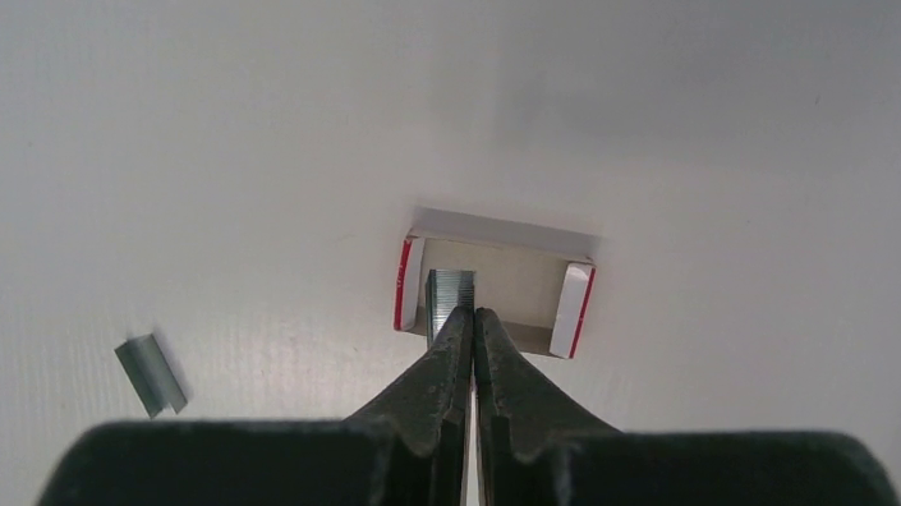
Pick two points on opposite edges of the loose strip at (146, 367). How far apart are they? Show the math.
Real size ≈ 3.2 cm
Edges: (131, 339), (167, 406)
Size in the image = √((167 − 131)² + (406 − 339)²) = 76 px
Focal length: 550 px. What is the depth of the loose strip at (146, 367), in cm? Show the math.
Distance from the camera = focal length × real size / size in the image = 550 × 3.2 / 76 = 23.2 cm
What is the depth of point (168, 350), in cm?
22.4
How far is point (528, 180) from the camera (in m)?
0.194
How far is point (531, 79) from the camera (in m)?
0.184
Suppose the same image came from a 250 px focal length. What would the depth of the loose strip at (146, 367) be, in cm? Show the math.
Distance from the camera = focal length × real size / size in the image = 250 × 3.2 / 76 = 10.5 cm
